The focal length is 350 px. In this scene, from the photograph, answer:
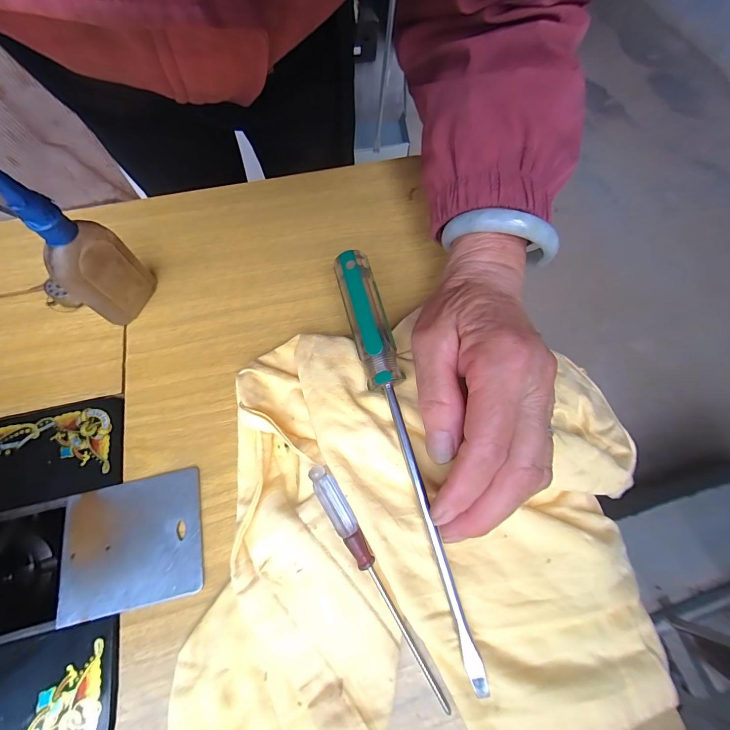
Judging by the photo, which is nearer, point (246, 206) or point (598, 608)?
point (598, 608)

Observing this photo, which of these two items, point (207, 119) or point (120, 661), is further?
point (207, 119)

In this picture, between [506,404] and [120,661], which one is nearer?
[506,404]

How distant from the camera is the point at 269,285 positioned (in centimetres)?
26.1

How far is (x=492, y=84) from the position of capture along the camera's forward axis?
20.6 centimetres

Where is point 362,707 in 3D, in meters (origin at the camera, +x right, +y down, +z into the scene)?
(-0.001, 0.156, 0.160)

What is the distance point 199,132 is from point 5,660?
0.622 meters

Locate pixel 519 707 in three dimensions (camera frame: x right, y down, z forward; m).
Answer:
(0.071, 0.158, 0.162)

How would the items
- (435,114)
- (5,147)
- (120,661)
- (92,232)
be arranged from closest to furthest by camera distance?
(120,661)
(92,232)
(435,114)
(5,147)

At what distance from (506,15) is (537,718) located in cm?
38.8

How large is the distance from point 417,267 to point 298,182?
0.438 feet

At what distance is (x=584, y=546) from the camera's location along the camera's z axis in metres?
0.178

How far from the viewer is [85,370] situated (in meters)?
0.235

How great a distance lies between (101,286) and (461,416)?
227 mm

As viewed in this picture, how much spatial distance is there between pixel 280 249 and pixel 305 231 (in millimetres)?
26

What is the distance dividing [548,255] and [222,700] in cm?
29.2

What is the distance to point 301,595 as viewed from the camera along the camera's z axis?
0.173m

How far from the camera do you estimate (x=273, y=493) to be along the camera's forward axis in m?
0.193

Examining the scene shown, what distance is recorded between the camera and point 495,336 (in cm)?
15.8

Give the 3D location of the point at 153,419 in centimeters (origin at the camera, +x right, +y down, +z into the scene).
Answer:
(-13.4, 3.4, 22.1)

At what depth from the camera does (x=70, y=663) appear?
17.2cm

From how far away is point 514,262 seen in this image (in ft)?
0.692

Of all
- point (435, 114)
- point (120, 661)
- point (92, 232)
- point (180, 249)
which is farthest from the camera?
point (180, 249)
